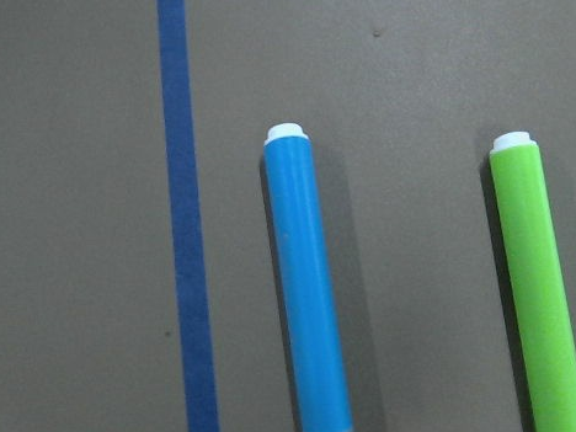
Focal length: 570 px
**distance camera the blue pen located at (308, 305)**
It's roughly 17.4 cm from the lens.

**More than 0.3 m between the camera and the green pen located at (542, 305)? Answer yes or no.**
no

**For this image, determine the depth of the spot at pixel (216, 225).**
Depth: 19.4 cm.

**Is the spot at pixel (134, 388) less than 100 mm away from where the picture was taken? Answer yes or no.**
no

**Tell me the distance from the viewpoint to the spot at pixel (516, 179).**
Depth: 18.1 cm.

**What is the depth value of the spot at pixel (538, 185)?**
Close to 18.0 cm.

